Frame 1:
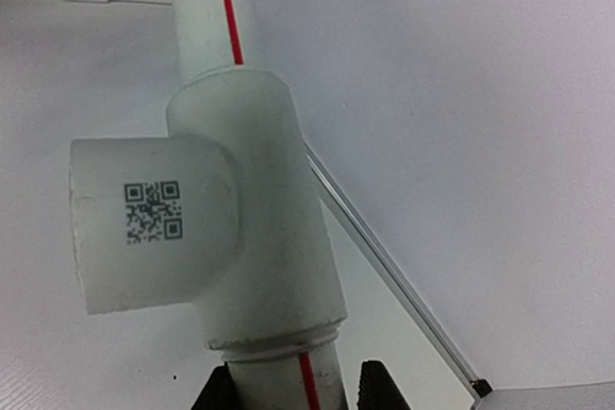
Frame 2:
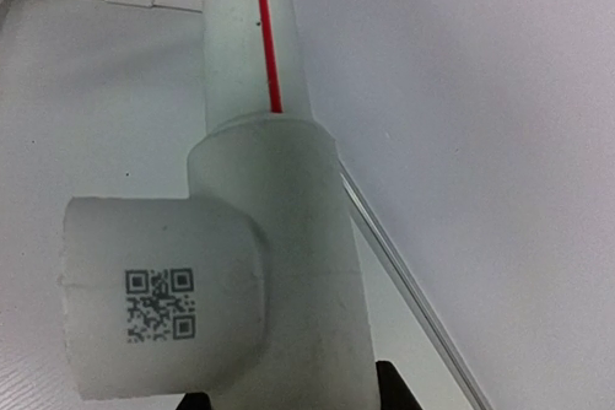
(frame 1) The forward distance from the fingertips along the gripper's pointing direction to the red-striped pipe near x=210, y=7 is 2 inches.
